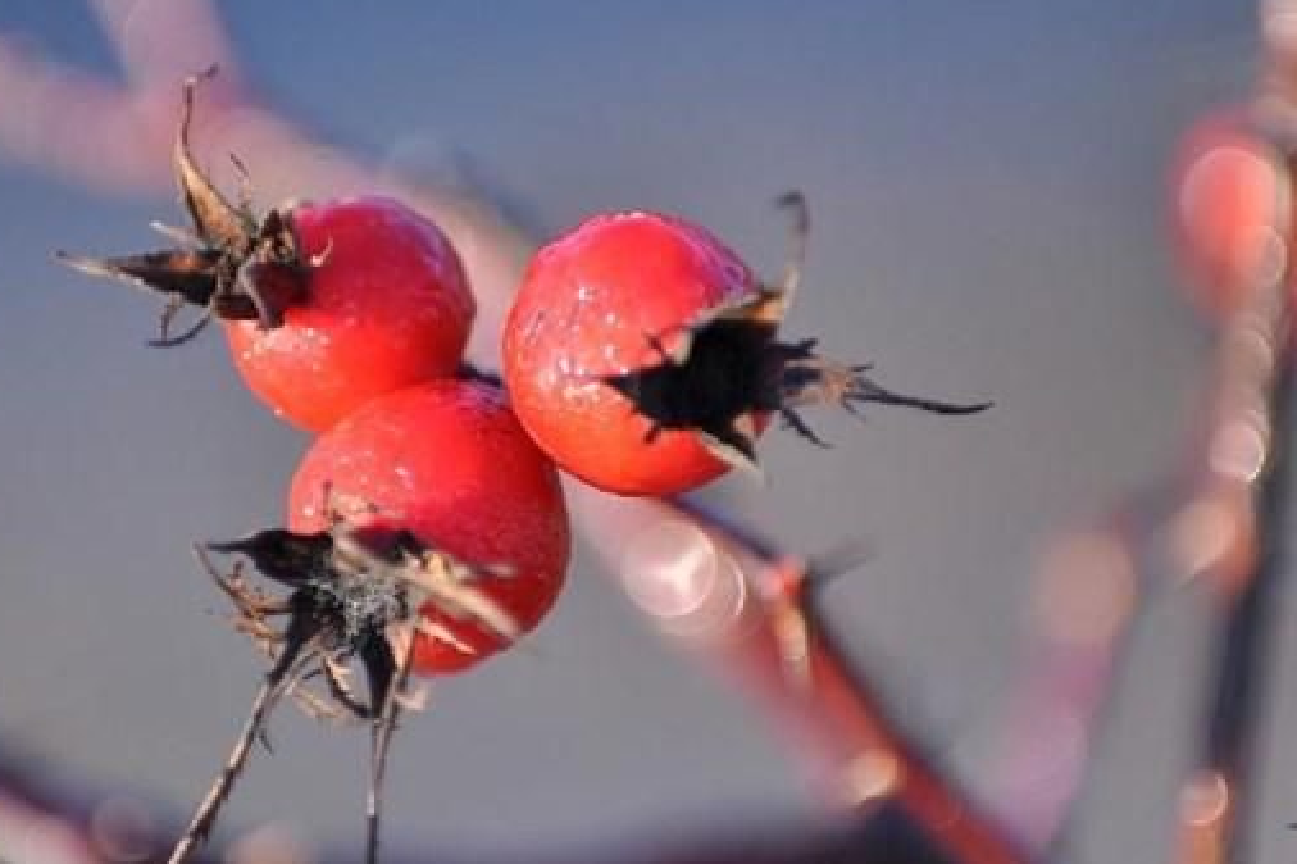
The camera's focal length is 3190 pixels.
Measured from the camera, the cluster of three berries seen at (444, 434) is 15.0 cm away.
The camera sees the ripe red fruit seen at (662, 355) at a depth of 14.1 cm.
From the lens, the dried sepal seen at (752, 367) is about 14.1 cm away.
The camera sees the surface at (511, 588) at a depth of 14.8 cm.
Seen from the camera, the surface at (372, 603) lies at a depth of 14.5 cm.
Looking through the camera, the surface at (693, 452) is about 14.1 cm away.
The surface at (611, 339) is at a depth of 14.3 cm.
